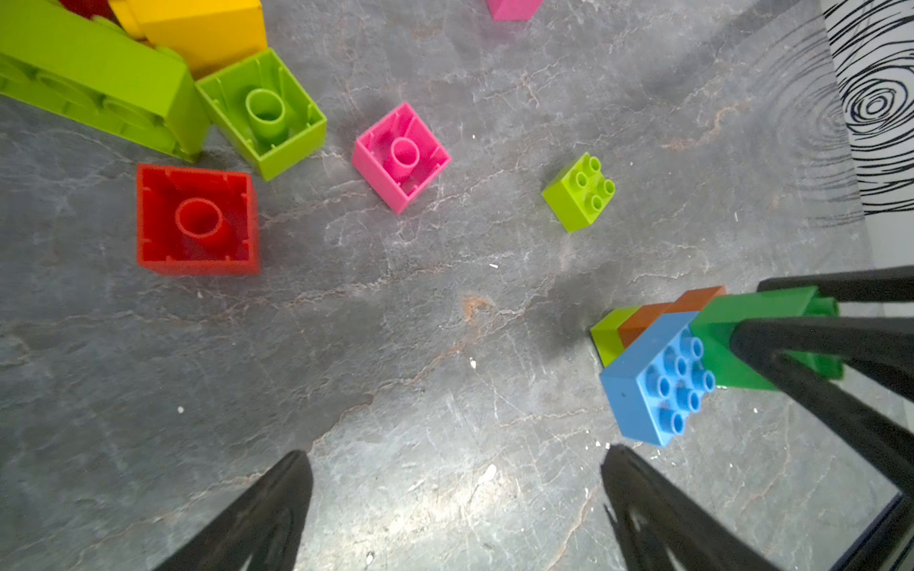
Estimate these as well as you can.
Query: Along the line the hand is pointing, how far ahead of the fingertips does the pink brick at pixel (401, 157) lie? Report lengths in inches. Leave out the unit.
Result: 3.9
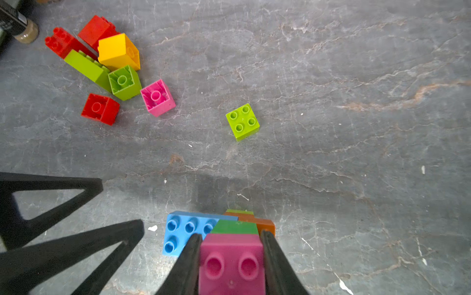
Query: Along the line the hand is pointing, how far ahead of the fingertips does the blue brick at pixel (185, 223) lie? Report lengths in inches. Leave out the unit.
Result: 1.5
